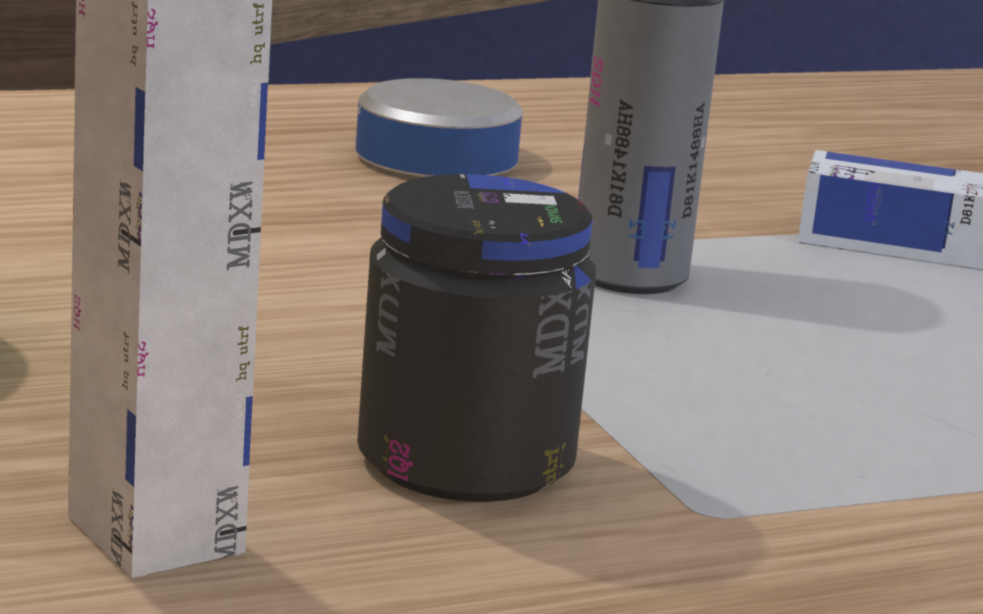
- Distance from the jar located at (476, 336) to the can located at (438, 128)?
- 0.376 m
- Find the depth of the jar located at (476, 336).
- 0.663 m
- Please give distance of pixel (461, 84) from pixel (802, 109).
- 0.260 m
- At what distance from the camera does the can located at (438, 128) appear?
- 1.025 m
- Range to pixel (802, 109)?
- 1.253 m
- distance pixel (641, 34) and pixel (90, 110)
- 0.323 m
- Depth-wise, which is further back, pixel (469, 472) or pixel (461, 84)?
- Pixel (461, 84)
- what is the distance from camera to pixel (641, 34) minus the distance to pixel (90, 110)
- 0.262 m
